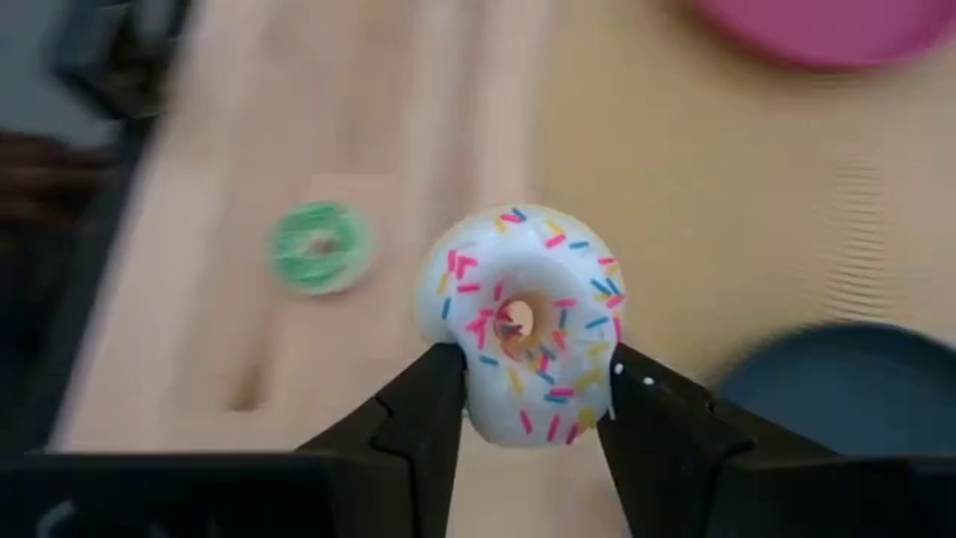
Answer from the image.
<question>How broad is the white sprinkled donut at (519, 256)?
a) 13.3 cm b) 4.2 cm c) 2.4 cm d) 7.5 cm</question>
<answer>b)</answer>
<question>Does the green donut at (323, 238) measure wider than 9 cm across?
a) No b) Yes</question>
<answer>a)</answer>
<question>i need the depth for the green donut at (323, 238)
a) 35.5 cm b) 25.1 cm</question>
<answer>b)</answer>
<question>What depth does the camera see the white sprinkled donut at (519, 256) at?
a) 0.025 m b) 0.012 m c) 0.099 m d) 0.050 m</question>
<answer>c)</answer>
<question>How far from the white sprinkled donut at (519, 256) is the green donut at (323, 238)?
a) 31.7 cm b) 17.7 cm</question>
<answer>b)</answer>
